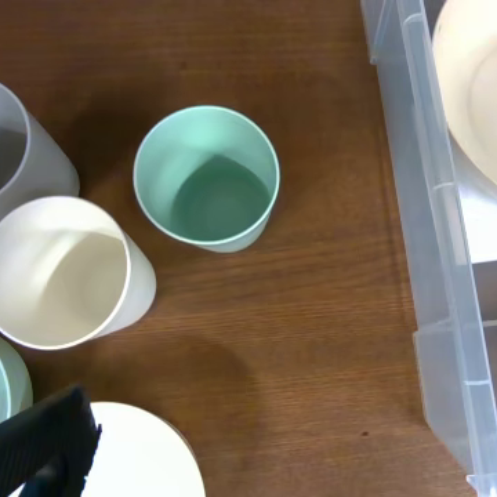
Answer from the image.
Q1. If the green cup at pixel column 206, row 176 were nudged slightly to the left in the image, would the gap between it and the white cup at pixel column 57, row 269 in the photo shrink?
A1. yes

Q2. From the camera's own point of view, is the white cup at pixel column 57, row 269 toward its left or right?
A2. left

